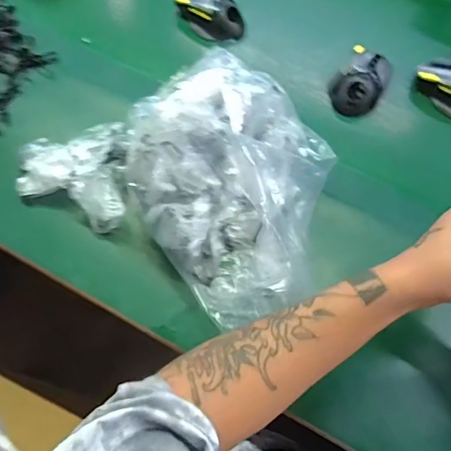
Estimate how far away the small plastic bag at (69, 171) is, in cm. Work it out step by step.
Edges: (102, 123), (102, 234)
Actual size ~ 13.4 cm
Size in the image = 234 - 123 = 111 px
Focal length ~ 460 px
Depth = focal length * actual size / size in the image = 460 * 13.4 / 111 = 55.5 cm
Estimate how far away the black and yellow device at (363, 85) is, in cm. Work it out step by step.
Edges: (378, 53), (340, 114)
Actual size ~ 10.2 cm
Size in the image = sqrt((378 - 340)**2 + (114 - 53)**2) = 72 px
Depth = focal length * actual size / size in the image = 460 * 10.2 / 72 = 65.2 cm
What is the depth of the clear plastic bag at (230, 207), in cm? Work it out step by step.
Edges: (158, 89), (307, 291)
Actual size ~ 27.9 cm
Size in the image = sqrt((307 - 158)**2 + (291 - 89)**2) = 251 px
Depth = focal length * actual size / size in the image = 460 * 27.9 / 251 = 51.1 cm
